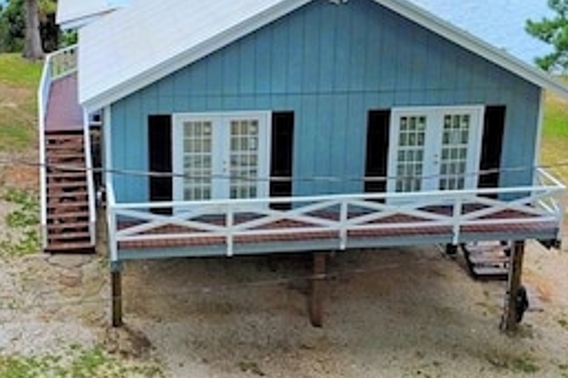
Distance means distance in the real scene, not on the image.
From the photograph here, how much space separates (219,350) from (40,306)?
3438 mm

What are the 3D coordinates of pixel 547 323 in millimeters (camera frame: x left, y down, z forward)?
(-5125, 2633, 17289)

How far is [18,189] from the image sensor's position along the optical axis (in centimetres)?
2210

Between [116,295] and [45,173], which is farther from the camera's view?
[45,173]

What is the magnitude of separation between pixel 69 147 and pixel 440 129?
28.2ft

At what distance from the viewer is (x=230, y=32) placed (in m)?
14.8

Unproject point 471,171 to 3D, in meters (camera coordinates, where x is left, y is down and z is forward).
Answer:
(-3.49, -0.32, 16.48)

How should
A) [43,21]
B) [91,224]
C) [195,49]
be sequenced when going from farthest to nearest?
[43,21] > [91,224] > [195,49]

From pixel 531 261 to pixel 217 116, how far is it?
858 centimetres

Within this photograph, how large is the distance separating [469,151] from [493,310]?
3.37 metres

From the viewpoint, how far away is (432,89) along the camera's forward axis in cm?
1579

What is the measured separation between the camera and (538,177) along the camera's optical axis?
1665cm

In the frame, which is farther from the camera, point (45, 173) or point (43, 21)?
point (43, 21)

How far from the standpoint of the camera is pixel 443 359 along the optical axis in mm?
15697

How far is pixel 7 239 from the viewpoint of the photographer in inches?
762

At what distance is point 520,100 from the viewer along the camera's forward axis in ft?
52.9

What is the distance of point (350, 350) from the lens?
15760 millimetres

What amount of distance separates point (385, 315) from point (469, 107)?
4206mm

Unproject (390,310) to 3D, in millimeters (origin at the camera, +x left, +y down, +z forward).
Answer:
(-2033, 2297, 17180)

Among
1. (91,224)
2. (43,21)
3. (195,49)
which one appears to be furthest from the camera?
(43,21)

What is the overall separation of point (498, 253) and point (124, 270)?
784 centimetres

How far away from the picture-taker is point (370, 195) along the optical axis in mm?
15384

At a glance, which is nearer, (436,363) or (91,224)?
(436,363)
